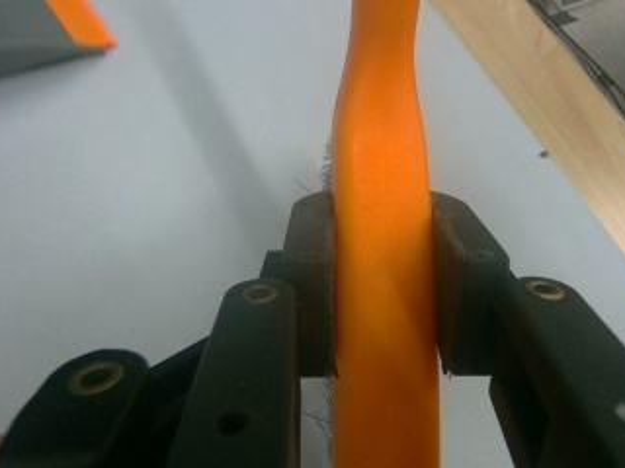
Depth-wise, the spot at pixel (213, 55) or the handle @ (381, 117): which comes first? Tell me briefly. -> Should be the handle @ (381, 117).
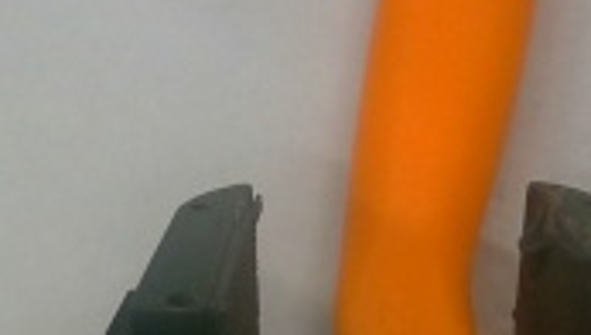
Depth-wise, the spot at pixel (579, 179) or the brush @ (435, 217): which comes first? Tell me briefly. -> Should be the brush @ (435, 217).
